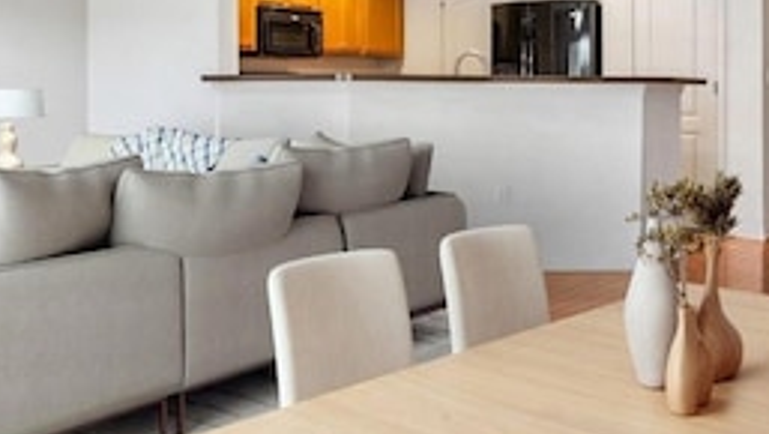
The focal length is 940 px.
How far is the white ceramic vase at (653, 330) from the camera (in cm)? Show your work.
Opposite edges: (653, 255), (645, 388)
True size: about 22.4 cm
Size in pixels = sqrt((653 - 645)^2 + (388 - 255)^2) = 133 px
Distance from the camera = focal length * true size / size in pixels = 940 * 22.4 / 133 = 158.3 cm
